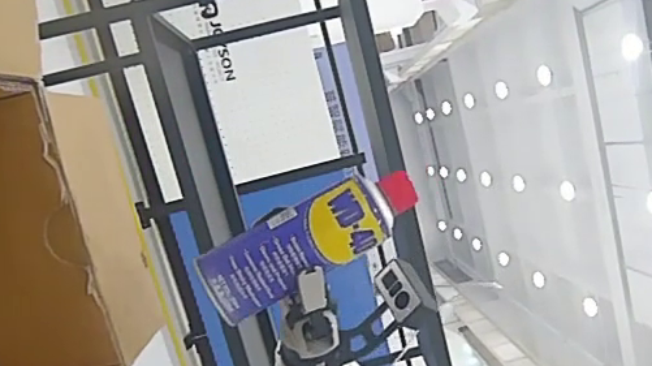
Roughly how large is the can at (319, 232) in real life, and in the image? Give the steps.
Actual size ≈ 19.5 cm
Edges: (208, 295), (410, 182)
Size in the image = √((410 - 208)² + (295 - 182)²) = 231 px
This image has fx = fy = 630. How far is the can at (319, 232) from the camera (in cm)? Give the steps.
Distance = focal length · actual size / size in the image = 630 · 19.5 / 231 = 53.2 cm
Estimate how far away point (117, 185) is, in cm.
57.3
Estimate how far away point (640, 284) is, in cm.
619.5
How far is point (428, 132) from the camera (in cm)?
731.4
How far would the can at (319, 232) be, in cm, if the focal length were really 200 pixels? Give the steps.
Distance = focal length · actual size / size in the image = 200 · 19.5 / 231 = 16.9 cm
